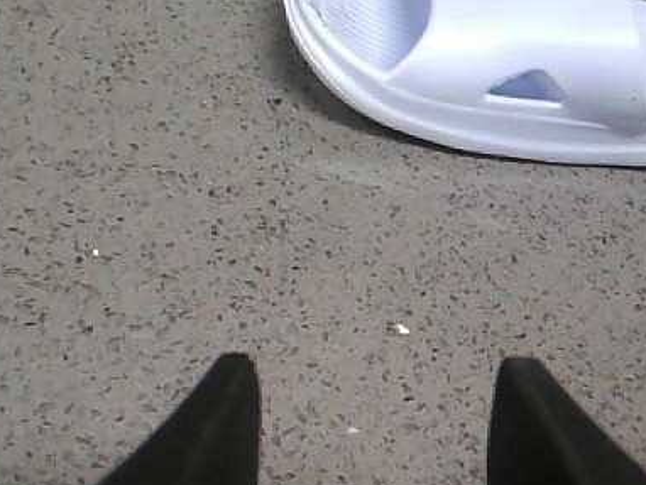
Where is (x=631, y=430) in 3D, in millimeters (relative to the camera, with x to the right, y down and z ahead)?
(98, 60, 266)

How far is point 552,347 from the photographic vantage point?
10.80 inches

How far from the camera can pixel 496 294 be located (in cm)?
27.9

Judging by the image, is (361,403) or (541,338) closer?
(361,403)

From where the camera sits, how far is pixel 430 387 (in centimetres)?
25.3

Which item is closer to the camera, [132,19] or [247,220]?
[247,220]

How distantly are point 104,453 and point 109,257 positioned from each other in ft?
0.185

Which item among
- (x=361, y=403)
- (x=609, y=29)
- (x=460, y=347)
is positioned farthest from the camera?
(x=609, y=29)

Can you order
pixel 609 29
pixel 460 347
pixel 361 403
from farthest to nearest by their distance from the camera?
pixel 609 29
pixel 460 347
pixel 361 403

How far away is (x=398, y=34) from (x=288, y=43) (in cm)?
4.5

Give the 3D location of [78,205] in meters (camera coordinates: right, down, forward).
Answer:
(-0.071, -0.011, 0.251)

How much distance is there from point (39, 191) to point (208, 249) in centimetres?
5.1

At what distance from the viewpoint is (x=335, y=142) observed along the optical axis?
296 millimetres

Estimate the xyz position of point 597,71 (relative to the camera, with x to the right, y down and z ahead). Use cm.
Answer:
(9.7, -6.0, 28.5)

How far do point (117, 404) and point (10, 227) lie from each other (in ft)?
0.198

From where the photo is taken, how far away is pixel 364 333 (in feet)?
0.841

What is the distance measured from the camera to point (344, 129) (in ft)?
0.986

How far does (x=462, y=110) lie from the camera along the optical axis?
0.956 ft

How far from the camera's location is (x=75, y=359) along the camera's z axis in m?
0.227

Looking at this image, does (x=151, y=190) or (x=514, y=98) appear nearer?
(x=151, y=190)

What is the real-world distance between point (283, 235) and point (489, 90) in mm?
92

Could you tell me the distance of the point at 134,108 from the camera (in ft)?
0.909

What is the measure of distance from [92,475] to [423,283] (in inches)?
4.53
